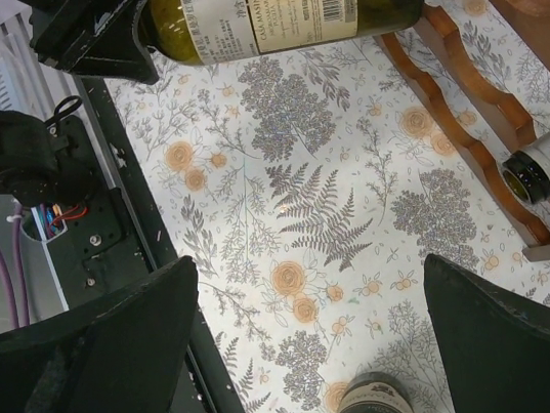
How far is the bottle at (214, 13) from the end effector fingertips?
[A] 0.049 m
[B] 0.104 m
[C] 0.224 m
[C] 0.224 m
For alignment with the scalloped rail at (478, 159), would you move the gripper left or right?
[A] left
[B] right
[B] right
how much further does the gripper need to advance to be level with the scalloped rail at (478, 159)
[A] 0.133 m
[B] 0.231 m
[B] 0.231 m
